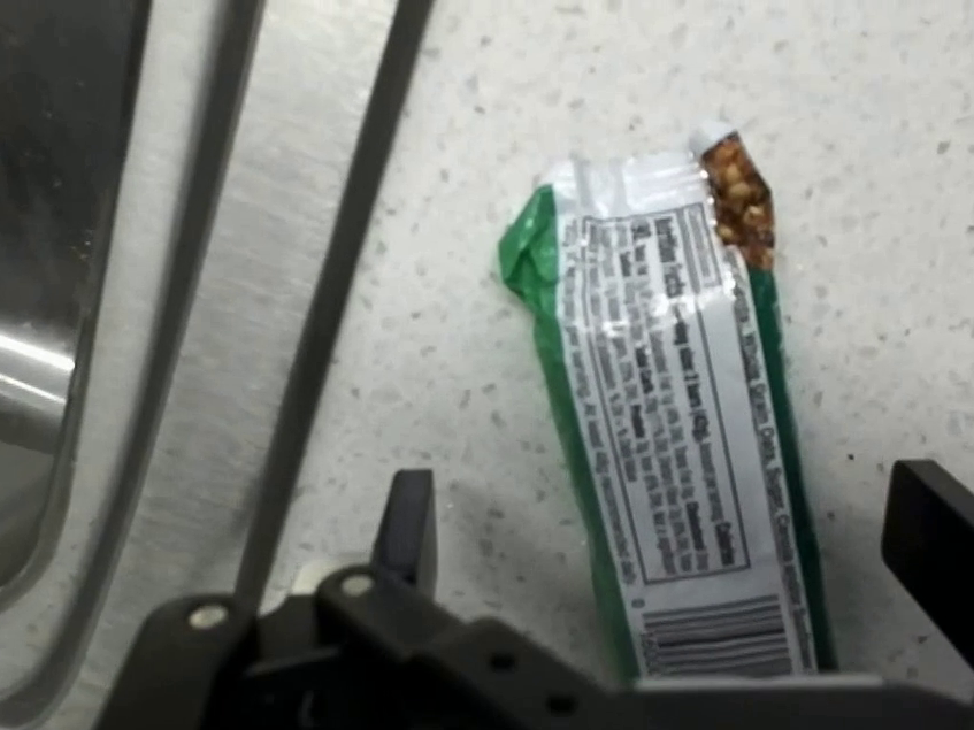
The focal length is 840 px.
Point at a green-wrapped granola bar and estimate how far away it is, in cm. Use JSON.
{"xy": [680, 402], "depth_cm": 14.2}
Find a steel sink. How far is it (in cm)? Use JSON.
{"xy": [266, 230], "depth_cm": 16.2}
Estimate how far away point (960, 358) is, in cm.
16.1
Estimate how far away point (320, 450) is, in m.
0.177
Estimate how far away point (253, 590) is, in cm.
18.8
